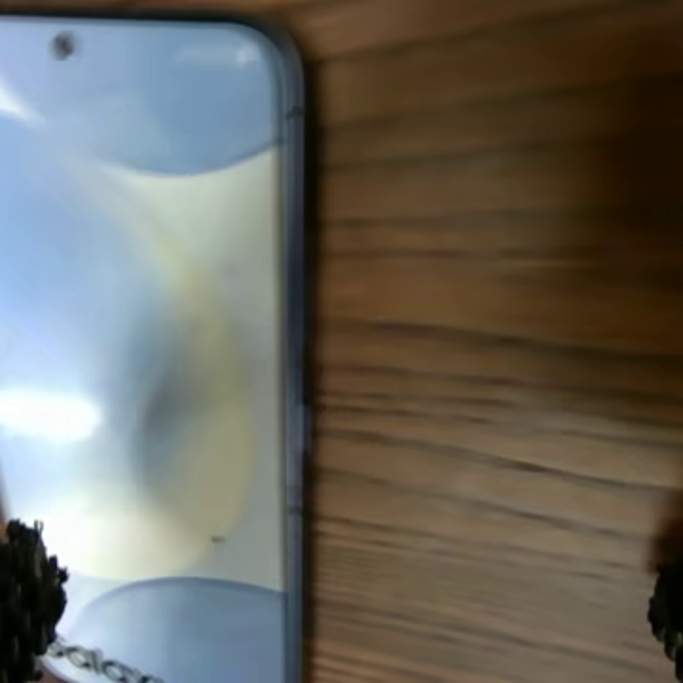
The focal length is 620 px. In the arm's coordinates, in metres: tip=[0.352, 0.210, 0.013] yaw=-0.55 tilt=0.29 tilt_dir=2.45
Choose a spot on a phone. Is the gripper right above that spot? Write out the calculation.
Phone: pixel (107, 124)
Where the gripper would land: (405, 488)
Error right in the image ~ -0.047 m
Error up in the image ~ 0.063 m
Image right, in the arm's axes = (cos(yaw), sin(yaw)) = (cos(-0.55), sin(-0.55)) = (0.853, -0.523)
Image up, in the arm's axes = (-sin(yaw), cos(yaw)) = (0.523, 0.853)
Move = error right * image right + error up * image up = -0.047 * (0.853, -0.523) + 0.063 * (0.523, 0.853) = (-0.007, 0.078) m
Target = tip + move = (0.352, 0.210) + (-0.007, 0.078) = (0.345, 0.288) m
Length of the move = sqrt((-0.007)**2 + 0.078**2) = 0.078 m
Lined up (within 0.02 m)? 0.078 >= 0.02, so no
